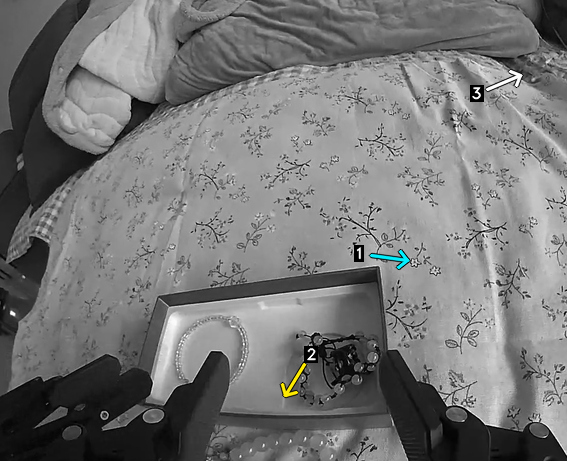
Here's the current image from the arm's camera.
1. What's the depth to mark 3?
36.8 centimetres
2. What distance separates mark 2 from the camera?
16.7 centimetres
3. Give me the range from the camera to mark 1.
23.5 centimetres
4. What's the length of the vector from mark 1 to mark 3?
47.7 centimetres
